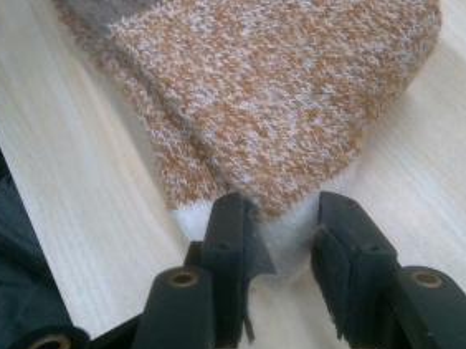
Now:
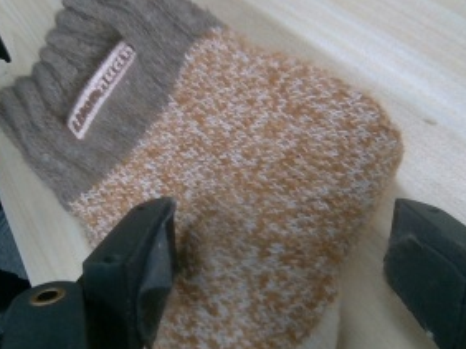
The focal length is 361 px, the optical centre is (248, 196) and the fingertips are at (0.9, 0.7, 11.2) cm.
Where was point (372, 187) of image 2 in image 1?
[412, 59]
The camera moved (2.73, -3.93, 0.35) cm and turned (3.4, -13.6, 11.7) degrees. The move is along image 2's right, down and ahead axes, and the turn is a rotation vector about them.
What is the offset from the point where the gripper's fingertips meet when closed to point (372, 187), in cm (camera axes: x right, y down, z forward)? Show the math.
In image 1: (412, 59)
Lens distortion: small
Corrected for the turn = (412, 59) rotated by (-3.4, 13.6, -11.7) degrees = (488, 23)
Parallax in y = 23 - 187 = -164 px
Pixels from centre = 23 - 196 = -173 px
Depth = (focal length * move down - pixels from centre * move ahead) / parallax = (361 * (-3.93) - (-173) * 0.35) / (-164) = (-1418.73 - (-60.55)) / (-164) = -1358.18 / (-164) = 8.3 cm
Right of the camera = (x - centre x) * depth / focal length = (372 - 248) * 8.3 / 361 = 2.9 cm
Down from the camera = (y - centre y) * depth / focal length = (187 - 196) * 8.3 / 361 = -0.2 cm
Offset = (right, down, depth) - fingertips = (2.9, -0.2, 8.3) - (0.9, 0.7, 11.2) = (2.0, -0.9, -2.9) cm
Between the fingers? maybe
